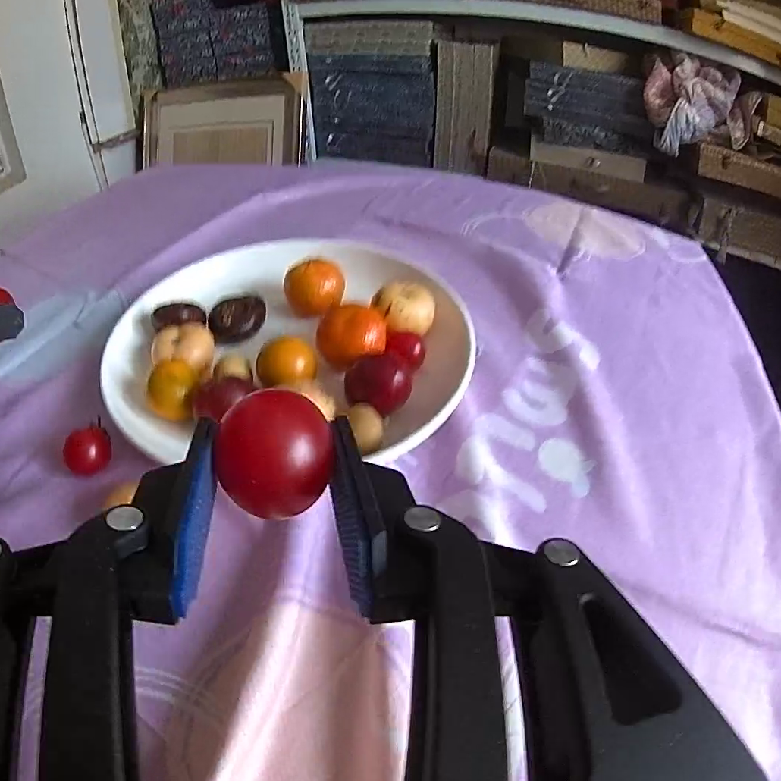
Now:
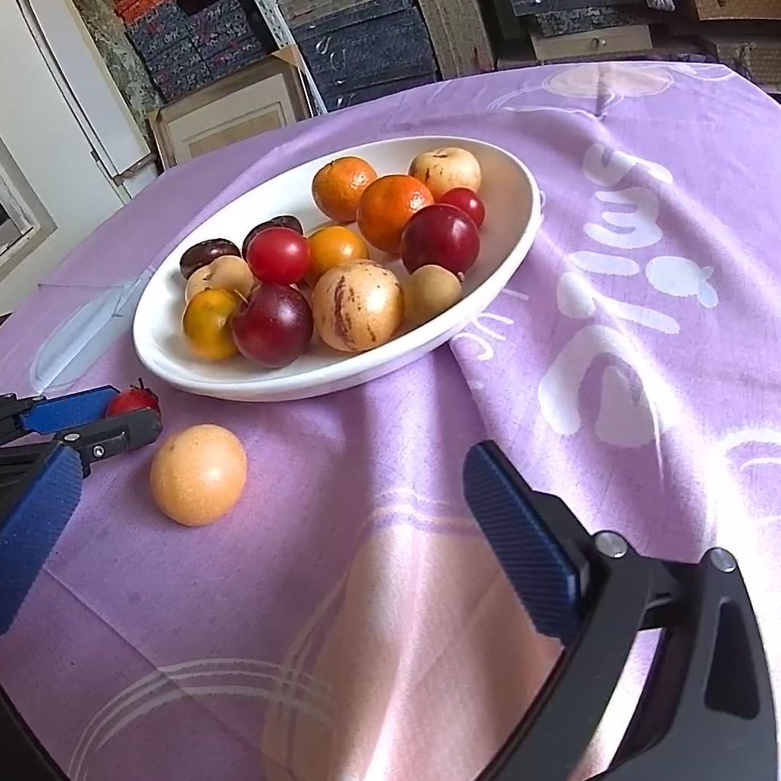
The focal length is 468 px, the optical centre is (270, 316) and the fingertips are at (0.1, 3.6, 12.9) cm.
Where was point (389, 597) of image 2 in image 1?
[275, 650]
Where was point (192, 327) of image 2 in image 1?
[154, 389]
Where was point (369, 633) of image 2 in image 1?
[256, 671]
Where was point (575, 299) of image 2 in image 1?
[470, 466]
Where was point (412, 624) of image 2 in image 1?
[288, 670]
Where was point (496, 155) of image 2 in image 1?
[451, 304]
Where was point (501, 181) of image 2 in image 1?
[449, 326]
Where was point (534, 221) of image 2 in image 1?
[464, 385]
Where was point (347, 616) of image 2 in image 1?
[243, 657]
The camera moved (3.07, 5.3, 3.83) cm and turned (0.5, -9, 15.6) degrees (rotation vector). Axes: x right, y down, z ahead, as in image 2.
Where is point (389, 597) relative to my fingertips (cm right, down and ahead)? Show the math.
In image 1: (275, 650)
Lens distortion: too large to triangulate
Estimated depth ≈ 12.1 cm
Right of the camera ≈ 3.6 cm
Down from the camera ≈ 8.6 cm
From the fingertips = (right, down, depth) - fingertips = (3.6, 8.6, 12.1) - (0.1, 3.6, 12.9) = (3.5, 5.0, -0.8) cm
Is that point where the fingertips would close? no
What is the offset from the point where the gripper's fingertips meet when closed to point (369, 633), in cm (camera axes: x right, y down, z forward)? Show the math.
In image 1: (256, 671)
Lens distortion: too large to triangulate
Estimated depth ≈ 11.3 cm
Right of the camera ≈ 2.9 cm
Down from the camera ≈ 9.4 cm
From the fingertips = (right, down, depth) - fingertips = (2.9, 9.4, 11.3) - (0.1, 3.6, 12.9) = (2.8, 5.8, -1.6) cm
Is that point where the fingertips would close? no
